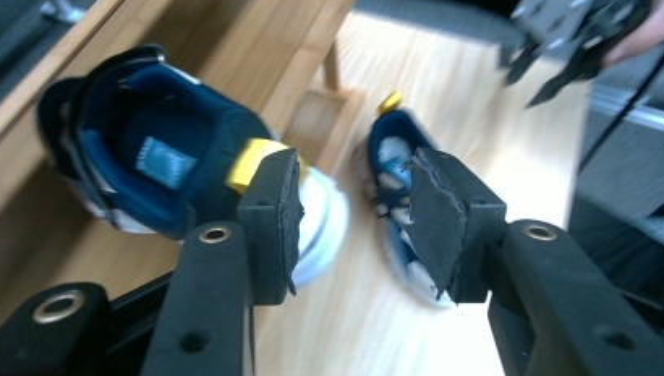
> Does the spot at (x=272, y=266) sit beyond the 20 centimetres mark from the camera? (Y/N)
N
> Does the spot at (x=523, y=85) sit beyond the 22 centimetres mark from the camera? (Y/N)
Y
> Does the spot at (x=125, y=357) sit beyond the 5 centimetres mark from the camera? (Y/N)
Y
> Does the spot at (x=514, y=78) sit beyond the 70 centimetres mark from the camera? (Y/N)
N
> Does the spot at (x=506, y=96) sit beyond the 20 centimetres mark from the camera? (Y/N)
Y
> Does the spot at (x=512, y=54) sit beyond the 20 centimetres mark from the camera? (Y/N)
Y
